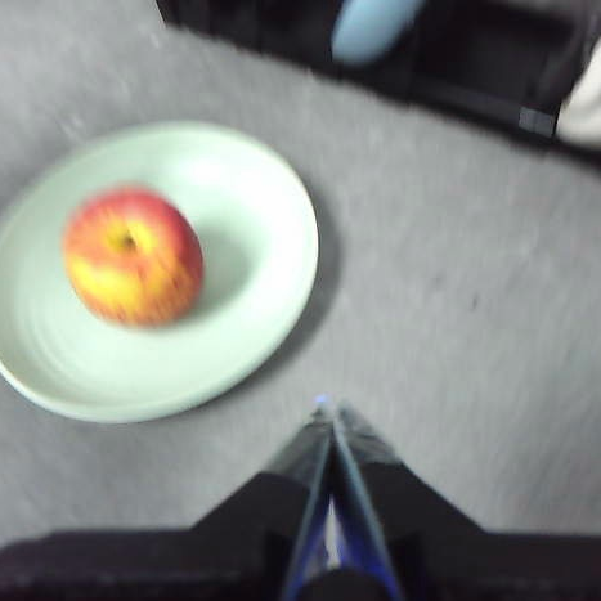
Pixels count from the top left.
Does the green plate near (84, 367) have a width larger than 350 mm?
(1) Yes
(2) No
(2)
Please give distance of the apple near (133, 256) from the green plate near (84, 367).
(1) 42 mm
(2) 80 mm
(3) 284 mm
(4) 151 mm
(2)
